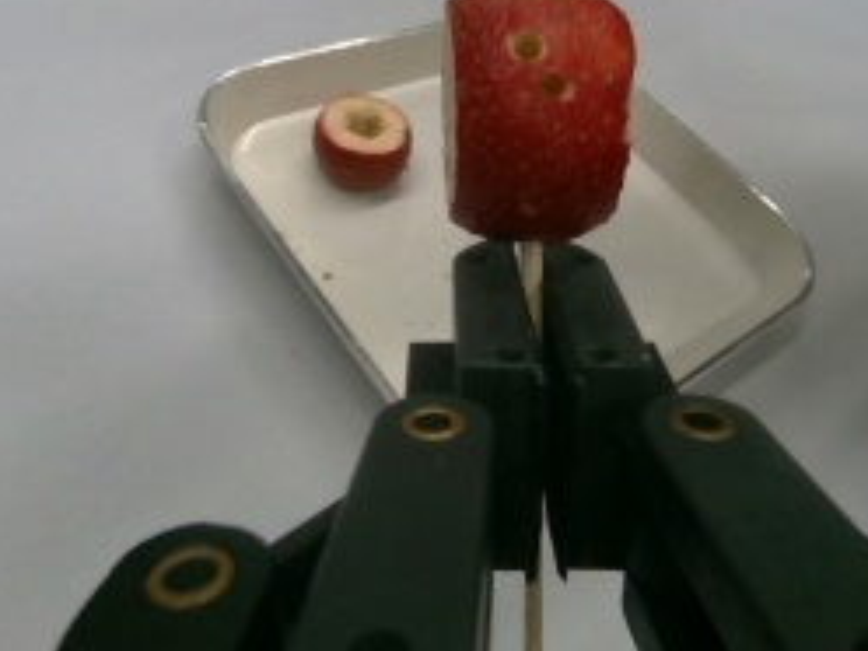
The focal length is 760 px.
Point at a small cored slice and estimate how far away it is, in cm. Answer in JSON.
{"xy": [362, 141], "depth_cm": 21.8}
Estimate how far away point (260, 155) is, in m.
0.23
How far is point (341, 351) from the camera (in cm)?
19.5
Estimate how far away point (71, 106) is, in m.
0.23
